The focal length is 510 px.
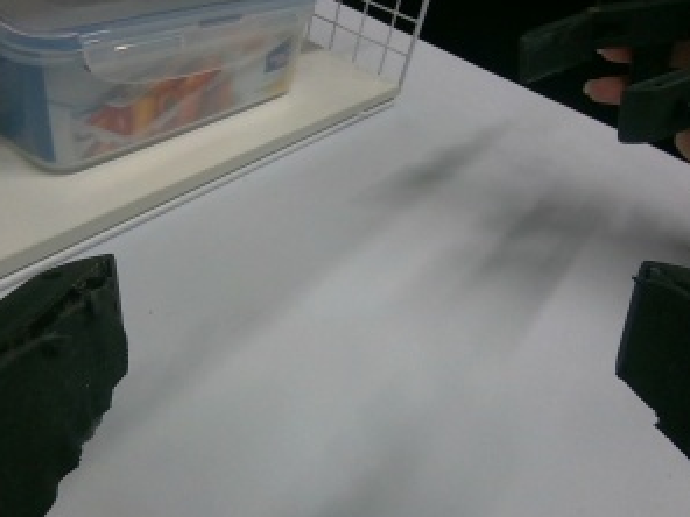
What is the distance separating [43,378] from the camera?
6.1 cm

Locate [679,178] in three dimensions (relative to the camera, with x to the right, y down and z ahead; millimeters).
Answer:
(282, -68, 437)

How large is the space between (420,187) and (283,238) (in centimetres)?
11.1

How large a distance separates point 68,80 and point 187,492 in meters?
0.167

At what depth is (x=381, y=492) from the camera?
0.172 meters

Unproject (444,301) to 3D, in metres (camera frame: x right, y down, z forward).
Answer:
(0.048, 0.021, 0.250)

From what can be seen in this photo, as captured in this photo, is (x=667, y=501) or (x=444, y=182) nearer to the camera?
(x=667, y=501)

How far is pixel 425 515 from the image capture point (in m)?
0.170

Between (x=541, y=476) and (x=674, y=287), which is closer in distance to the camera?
(x=674, y=287)

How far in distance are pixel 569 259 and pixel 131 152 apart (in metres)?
0.254

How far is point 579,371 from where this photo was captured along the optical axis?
0.779 feet

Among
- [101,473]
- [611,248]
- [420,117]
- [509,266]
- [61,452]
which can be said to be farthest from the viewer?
[420,117]

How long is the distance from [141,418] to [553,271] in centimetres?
22.9

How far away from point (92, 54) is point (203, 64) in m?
0.066

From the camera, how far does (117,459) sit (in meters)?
0.158

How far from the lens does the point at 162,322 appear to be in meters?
0.201

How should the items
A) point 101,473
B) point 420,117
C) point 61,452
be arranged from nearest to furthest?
1. point 61,452
2. point 101,473
3. point 420,117

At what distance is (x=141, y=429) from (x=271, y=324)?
0.067 meters

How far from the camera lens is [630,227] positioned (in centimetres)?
35.2

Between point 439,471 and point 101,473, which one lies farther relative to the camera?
point 439,471

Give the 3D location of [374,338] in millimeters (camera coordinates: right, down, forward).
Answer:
(12, 35, 223)

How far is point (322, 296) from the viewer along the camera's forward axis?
233mm

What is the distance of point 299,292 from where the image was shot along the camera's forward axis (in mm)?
232
